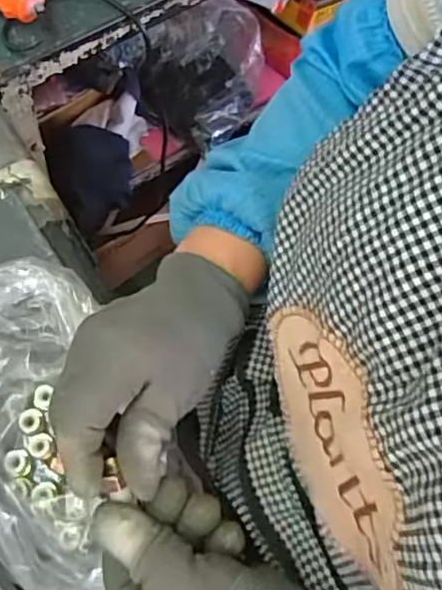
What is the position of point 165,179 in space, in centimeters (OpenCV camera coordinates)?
(-10.5, -21.8, 109.6)

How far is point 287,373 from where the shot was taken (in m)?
0.31

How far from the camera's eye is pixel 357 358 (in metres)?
0.25

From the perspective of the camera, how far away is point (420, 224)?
8.93 inches

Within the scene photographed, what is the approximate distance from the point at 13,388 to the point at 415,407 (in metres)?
0.34

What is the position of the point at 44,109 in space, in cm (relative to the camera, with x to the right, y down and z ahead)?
(-29.6, -30.9, 93.0)

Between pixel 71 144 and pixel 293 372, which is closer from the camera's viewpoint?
pixel 293 372

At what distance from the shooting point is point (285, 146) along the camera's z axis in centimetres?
37.6

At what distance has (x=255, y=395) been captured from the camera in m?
0.39

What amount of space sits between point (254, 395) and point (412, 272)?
17.9cm

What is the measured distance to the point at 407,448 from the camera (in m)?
0.23

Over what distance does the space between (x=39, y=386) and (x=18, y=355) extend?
0.03 metres

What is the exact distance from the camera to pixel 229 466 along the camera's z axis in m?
0.41

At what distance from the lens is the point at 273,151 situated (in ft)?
1.23

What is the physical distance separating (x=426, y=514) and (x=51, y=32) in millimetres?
560

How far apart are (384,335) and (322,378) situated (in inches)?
2.08

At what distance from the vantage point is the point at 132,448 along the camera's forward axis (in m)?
0.33

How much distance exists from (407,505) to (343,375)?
5.1 cm

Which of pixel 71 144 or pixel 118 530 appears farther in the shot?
pixel 71 144

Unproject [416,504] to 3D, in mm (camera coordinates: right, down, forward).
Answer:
(60, 64, 224)
